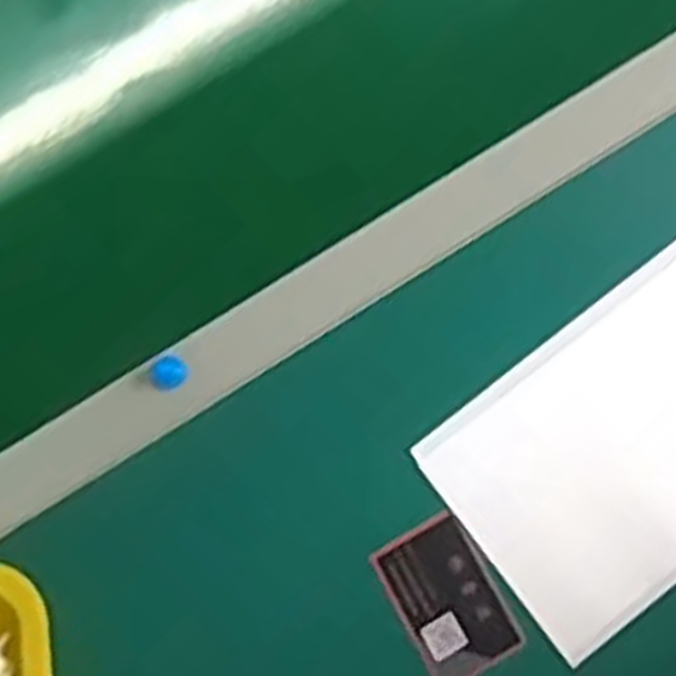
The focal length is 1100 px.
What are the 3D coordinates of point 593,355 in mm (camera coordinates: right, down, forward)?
(151, 10, 641)

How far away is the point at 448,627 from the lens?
24.99 inches

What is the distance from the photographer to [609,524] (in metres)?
0.63

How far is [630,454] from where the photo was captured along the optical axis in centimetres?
63.0

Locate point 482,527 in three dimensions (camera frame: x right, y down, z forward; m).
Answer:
(0.084, 0.107, 0.639)

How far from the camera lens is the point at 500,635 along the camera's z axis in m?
0.63

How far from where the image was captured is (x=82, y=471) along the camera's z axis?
65.4 cm

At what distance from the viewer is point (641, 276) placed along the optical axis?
0.65 metres

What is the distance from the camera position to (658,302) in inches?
25.20

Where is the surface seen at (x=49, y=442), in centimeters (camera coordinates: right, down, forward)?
(-16.0, 5.7, 66.6)

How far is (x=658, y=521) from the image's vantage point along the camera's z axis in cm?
62.6

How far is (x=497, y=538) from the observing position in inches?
25.08
